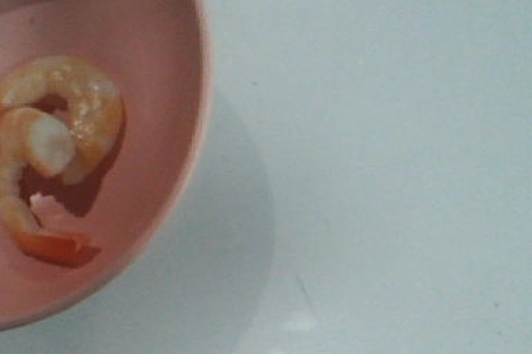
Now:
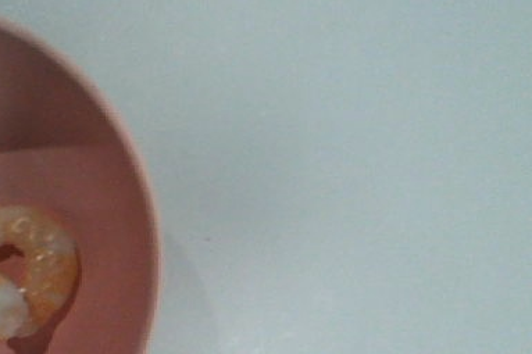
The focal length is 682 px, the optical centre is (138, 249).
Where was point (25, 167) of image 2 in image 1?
[69, 16]
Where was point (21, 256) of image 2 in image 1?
[65, 106]
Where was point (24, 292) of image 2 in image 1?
[70, 133]
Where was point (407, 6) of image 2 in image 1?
out of view
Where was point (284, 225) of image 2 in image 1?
[331, 75]
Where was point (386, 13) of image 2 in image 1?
out of view
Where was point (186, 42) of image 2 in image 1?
out of view
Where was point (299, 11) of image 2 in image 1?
out of view
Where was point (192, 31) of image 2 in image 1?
out of view
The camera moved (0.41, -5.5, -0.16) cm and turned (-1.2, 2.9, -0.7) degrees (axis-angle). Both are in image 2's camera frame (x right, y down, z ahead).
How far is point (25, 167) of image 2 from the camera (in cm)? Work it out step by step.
In image 1: (69, 16)
Lens distortion: small
With the camera's turn undone = (69, 16) rotated by (1.2, -2.9, 0.7) degrees = (36, -3)
Shift in y = -3 - 167 = -170 px
Pixels from centre = -3 - 249 = -252 px
Depth = (focal length · move down - pixels from centre · move ahead) / shift = (682 · (-5.5) - (-252) · (-0.16)) / (-170) = (-3751 - 40.32) / (-170) = -3791.32 / (-170) = 22.3 cm
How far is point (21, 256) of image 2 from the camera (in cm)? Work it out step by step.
In image 1: (65, 106)
Lens distortion: small
With the camera's turn undone = (65, 106) rotated by (1.2, -2.9, 0.7) degrees = (31, 89)
Shift in y = 89 - 256 = -167 px
Pixels from centre = 89 - 249 = -160 px
Depth = (focal length · move down - pixels from centre · move ahead) / shift = (682 · (-5.5) - (-160) · (-0.16)) / (-167) = (-3751 - 25.6) / (-167) = -3776.6 / (-167) = 22.6 cm
